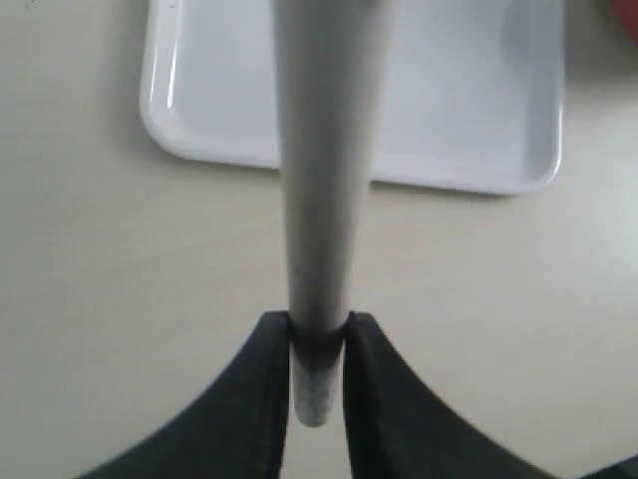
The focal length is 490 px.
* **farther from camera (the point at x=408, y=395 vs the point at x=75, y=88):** the point at x=75, y=88
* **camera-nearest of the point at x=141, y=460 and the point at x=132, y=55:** the point at x=141, y=460
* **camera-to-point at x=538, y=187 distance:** 311 mm
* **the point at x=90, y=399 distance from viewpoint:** 255 mm
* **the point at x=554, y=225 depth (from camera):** 315 mm
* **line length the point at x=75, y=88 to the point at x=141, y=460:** 258 mm
